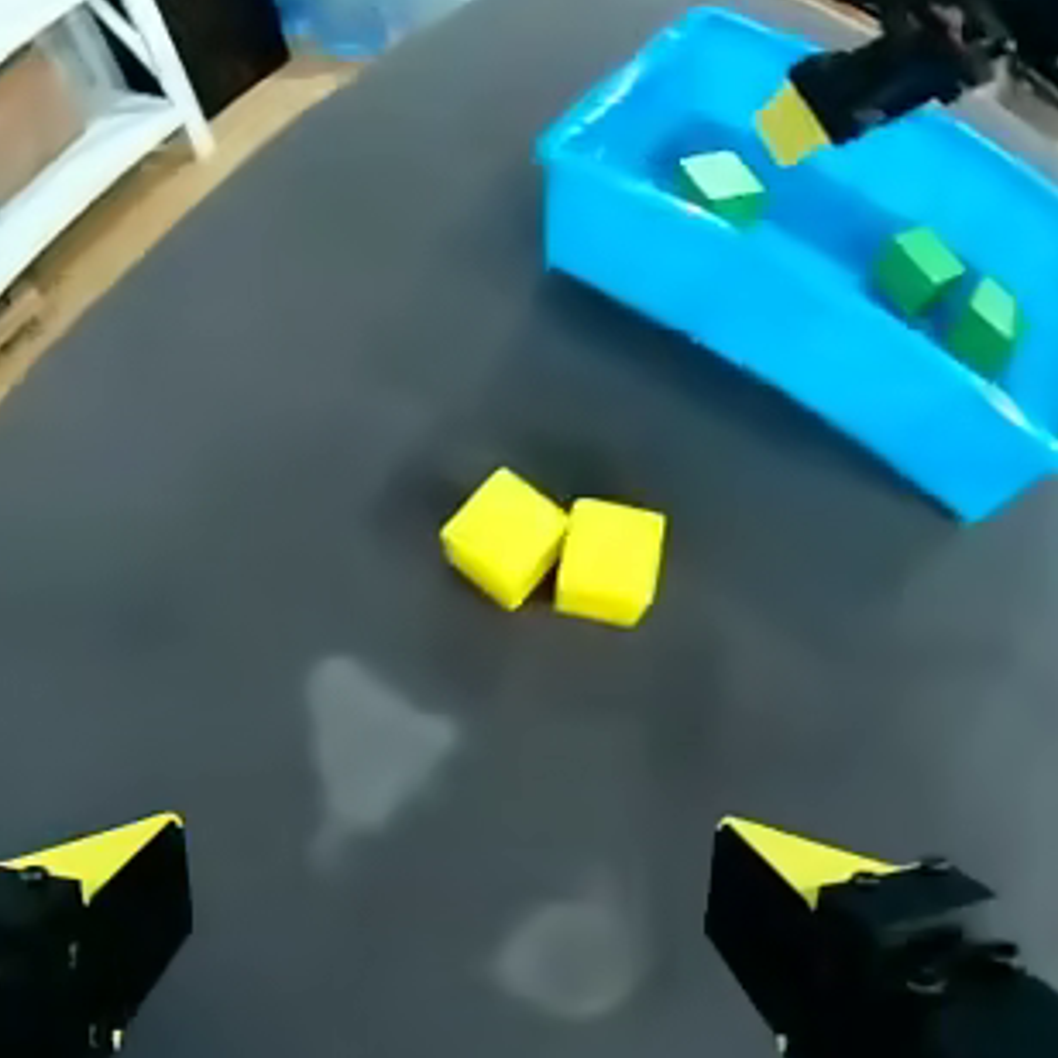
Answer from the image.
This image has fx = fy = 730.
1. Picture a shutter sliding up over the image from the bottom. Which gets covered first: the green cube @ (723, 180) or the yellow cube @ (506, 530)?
the yellow cube
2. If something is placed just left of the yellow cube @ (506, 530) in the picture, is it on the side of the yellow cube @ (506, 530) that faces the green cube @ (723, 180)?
no
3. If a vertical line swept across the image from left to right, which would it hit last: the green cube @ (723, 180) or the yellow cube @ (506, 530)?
the green cube
